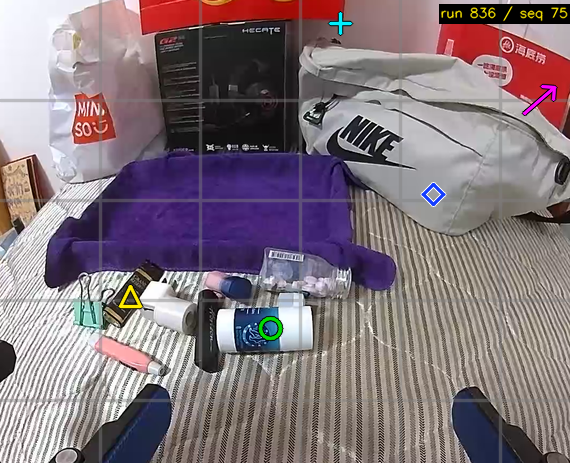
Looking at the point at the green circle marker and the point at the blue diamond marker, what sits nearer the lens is the point at the green circle marker.
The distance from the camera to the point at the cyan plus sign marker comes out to 19 inches.
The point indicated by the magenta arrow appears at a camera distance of 15 inches.
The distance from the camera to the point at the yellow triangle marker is 12 inches.
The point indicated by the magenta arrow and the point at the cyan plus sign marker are 15 inches apart.
